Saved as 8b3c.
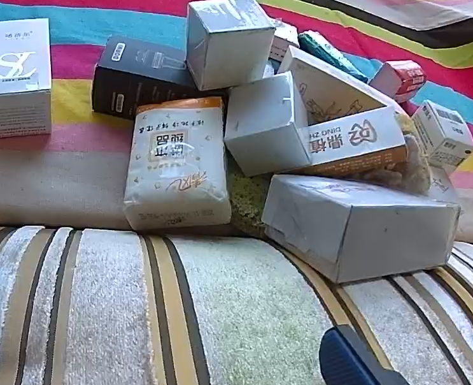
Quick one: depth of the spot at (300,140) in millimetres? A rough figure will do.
201 mm

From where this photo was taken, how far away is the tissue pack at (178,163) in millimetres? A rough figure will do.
193 mm

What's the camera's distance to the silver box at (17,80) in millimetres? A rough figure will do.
187 mm

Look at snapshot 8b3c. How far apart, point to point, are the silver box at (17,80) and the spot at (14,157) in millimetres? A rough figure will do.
45 mm

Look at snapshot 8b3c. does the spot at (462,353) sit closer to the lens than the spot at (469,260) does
yes

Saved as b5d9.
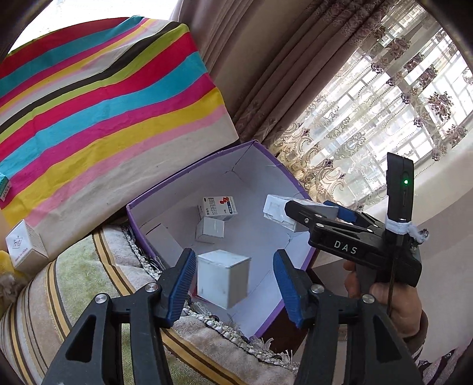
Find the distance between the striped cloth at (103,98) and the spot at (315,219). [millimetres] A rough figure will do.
419 mm

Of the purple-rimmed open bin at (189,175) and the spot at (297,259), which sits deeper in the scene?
the spot at (297,259)

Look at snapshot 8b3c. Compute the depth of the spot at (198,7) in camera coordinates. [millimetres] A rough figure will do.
199 mm

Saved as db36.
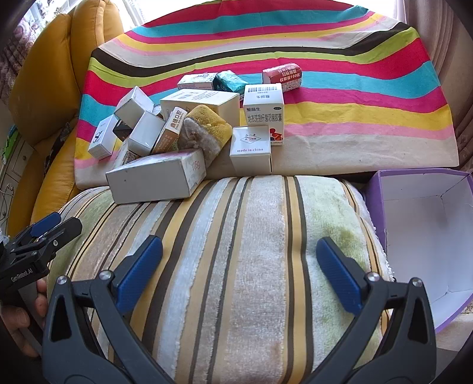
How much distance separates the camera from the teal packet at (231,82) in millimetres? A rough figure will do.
248 mm

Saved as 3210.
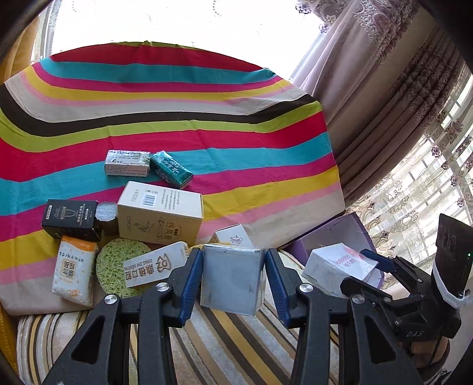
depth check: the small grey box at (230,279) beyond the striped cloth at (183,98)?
no

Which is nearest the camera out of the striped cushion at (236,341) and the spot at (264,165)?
the striped cushion at (236,341)

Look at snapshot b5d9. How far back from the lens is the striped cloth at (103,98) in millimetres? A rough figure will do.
250 mm

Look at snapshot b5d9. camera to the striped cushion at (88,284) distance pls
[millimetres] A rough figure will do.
102 mm

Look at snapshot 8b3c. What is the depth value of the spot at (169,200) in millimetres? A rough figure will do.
185 mm

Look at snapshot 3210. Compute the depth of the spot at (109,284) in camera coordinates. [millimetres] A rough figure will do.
153 mm

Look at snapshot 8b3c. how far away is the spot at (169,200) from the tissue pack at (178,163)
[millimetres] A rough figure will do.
20 mm

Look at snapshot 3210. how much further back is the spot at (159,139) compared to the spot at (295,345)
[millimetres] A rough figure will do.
201 mm

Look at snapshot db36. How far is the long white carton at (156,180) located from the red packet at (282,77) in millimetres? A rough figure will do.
222 mm

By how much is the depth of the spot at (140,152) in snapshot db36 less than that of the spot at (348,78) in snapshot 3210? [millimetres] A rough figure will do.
171 mm

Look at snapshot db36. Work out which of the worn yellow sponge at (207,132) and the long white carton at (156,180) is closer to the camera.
the long white carton

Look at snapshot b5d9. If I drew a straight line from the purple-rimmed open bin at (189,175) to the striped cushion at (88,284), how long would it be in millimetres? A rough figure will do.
217 mm

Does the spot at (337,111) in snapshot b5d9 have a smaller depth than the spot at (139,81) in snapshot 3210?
no

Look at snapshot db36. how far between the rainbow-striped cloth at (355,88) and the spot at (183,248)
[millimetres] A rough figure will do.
361 mm

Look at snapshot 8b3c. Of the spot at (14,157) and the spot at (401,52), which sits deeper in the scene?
the spot at (401,52)

